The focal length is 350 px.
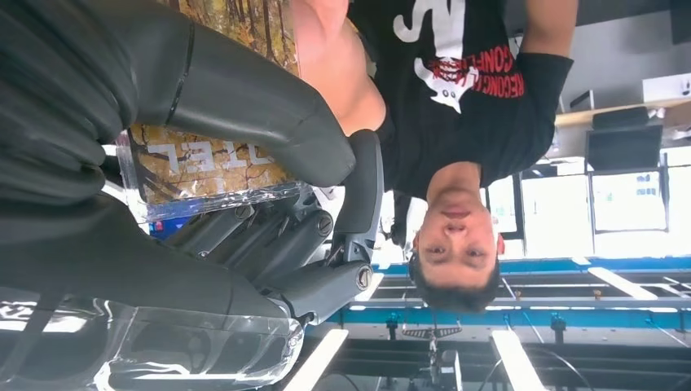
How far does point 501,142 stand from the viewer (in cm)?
66.0

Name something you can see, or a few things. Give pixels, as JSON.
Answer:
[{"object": "card", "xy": [208, 167]}]
